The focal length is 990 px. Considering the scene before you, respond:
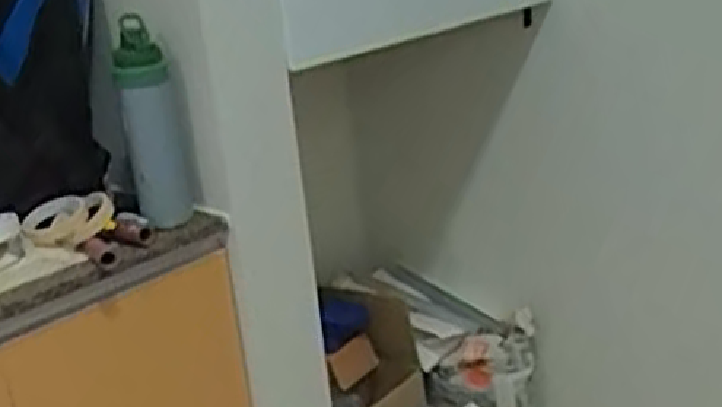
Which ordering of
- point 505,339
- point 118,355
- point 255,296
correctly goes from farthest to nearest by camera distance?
1. point 505,339
2. point 255,296
3. point 118,355

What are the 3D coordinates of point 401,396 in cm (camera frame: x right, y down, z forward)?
(8.1, 38.1, 196.1)

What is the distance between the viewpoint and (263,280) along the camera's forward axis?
144.7 centimetres

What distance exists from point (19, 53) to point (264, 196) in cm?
39.2

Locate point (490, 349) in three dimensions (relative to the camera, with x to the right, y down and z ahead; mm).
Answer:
(259, 292, 1976)

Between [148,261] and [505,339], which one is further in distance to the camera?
[505,339]

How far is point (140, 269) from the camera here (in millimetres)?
1279

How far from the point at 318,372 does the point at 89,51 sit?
60.3 centimetres

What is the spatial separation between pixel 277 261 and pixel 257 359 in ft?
0.532

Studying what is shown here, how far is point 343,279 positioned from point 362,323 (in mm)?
142

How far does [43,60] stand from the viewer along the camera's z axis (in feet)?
4.540

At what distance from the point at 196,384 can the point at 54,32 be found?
51.9 centimetres

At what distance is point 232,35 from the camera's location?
4.418 feet

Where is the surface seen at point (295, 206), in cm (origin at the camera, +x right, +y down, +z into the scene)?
(-9.7, 0.4, 147.4)

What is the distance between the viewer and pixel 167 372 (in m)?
1.276

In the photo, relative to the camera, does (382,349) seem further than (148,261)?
Yes

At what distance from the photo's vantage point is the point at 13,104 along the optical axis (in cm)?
139.6

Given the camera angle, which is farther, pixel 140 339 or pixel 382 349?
pixel 382 349

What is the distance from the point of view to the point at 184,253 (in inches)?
52.39

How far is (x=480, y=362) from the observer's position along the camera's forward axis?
1998 millimetres

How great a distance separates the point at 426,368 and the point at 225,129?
2.877ft

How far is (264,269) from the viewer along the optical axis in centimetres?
144.2

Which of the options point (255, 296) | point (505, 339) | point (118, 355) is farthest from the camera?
point (505, 339)
